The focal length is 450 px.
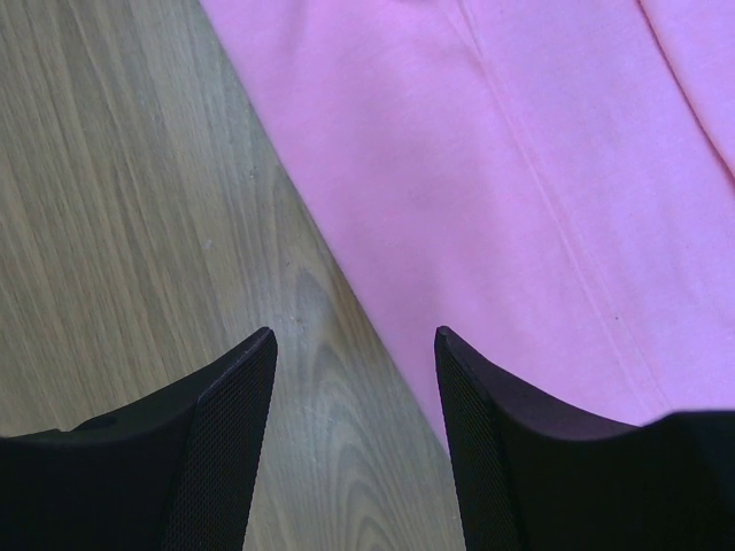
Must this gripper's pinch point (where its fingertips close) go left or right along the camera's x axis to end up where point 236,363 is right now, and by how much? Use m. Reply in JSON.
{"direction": "left", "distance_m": 0.027}

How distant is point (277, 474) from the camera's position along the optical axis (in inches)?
8.64

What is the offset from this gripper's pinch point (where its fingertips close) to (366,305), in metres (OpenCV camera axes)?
(0.004, -0.007, 0.052)

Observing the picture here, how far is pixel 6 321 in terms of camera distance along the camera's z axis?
21.5 cm

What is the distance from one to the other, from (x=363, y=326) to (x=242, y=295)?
0.187ft

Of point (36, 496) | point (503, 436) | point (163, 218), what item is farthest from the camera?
point (163, 218)

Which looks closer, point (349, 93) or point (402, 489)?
point (349, 93)

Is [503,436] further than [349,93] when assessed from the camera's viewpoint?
No

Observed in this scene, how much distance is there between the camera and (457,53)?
182mm

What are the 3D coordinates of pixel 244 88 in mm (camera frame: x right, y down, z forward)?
(-54, -80, 191)

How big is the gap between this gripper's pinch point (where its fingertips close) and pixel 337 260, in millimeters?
57

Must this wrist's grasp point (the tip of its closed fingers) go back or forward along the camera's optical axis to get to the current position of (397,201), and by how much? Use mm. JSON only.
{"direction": "forward", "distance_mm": 44}

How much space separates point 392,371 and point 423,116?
0.113 m

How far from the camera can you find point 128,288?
20.9 cm

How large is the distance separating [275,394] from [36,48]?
0.186 meters

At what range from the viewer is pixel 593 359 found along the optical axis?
20.1 cm

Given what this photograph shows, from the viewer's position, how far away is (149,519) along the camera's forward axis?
6.7 cm

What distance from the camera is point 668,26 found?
0.177 m

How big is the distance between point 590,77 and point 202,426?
19.0 cm

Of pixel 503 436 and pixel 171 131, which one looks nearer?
pixel 503 436

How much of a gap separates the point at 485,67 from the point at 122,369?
214mm

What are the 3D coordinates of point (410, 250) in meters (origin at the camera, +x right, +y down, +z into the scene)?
(0.017, -0.012, 0.196)

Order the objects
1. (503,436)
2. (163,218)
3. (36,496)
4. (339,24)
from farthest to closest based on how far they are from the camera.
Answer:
(163,218), (339,24), (503,436), (36,496)

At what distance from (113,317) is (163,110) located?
9.8cm

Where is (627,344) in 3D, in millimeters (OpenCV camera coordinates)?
(114, 30, 199)

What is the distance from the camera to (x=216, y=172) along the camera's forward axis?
0.198 metres

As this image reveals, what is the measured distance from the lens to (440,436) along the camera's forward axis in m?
0.211
